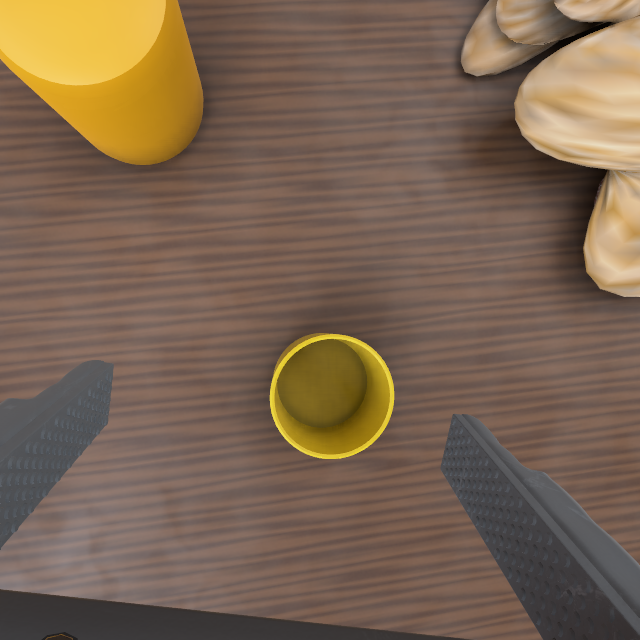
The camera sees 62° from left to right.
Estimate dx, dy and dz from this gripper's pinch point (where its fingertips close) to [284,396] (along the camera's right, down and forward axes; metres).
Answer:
(-0.009, 0.012, 0.141)

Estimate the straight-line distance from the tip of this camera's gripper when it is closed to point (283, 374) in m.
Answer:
0.141

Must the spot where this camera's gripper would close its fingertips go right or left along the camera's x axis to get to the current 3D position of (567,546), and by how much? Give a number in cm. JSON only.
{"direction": "right", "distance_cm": 7.2}

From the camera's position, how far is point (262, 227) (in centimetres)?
34.9

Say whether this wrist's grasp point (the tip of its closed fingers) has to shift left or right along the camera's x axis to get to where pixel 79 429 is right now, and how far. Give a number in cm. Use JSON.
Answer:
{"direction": "left", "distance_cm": 6.1}

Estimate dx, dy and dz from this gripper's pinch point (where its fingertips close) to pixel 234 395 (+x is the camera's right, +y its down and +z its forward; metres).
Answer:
(-0.042, 0.012, 0.147)

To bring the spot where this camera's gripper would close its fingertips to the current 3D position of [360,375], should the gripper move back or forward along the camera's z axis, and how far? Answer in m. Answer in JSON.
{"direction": "forward", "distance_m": 0.146}

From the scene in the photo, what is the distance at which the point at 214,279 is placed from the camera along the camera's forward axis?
13.66 inches

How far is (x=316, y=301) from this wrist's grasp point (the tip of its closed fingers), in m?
0.159

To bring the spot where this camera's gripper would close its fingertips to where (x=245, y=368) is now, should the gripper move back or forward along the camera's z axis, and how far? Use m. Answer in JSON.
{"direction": "forward", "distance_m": 0.147}

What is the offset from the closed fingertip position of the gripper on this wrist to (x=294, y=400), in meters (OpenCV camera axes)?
(-0.003, 0.015, 0.142)

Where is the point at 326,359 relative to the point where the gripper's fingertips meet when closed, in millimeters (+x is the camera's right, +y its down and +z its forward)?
(18, -12, 143)

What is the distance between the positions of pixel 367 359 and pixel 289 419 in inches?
2.42

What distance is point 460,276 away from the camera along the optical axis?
36.5 cm

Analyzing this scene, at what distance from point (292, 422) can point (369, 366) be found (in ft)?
0.195

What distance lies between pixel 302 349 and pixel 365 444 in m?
0.078

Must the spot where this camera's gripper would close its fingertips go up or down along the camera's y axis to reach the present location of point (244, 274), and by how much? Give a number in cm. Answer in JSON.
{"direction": "up", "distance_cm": 6.7}

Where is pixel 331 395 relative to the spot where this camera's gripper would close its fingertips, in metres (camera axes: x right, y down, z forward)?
(0.021, 0.012, 0.145)

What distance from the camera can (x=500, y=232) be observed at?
0.367 meters

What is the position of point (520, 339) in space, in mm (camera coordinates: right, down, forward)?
(139, 14, 371)
